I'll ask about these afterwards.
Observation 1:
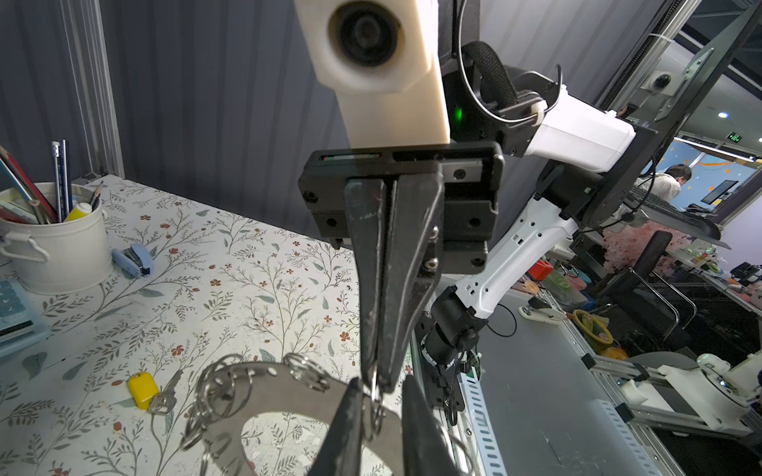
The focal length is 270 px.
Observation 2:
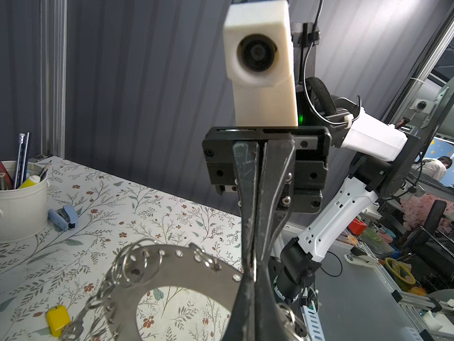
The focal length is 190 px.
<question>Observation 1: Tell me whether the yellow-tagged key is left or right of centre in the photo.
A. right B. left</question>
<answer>B</answer>
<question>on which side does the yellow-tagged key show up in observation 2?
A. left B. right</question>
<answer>A</answer>
